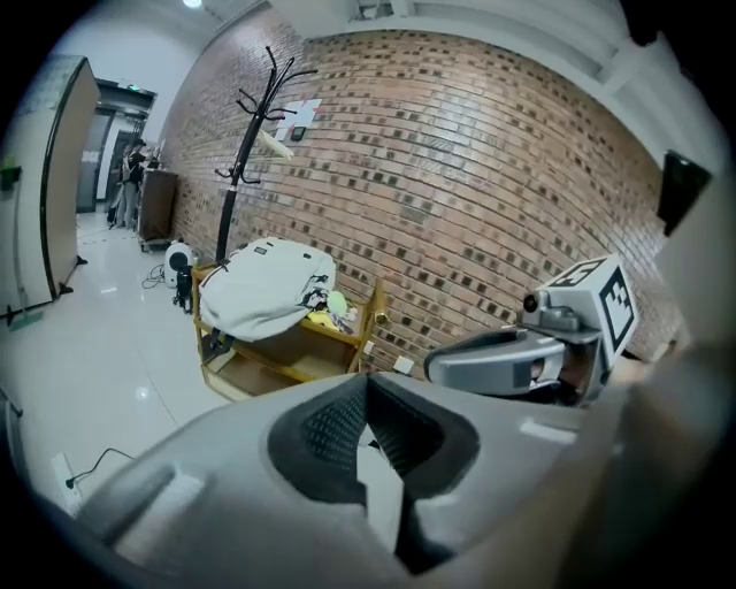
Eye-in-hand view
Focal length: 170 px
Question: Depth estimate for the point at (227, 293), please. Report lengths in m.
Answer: 0.372 metres

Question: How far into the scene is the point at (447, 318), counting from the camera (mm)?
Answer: 771 millimetres

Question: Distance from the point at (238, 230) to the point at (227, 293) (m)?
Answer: 1.034 metres

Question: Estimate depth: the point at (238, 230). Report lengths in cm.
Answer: 108.1 centimetres

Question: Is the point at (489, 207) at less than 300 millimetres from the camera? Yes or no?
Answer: no

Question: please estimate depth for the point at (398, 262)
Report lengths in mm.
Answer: 791 millimetres

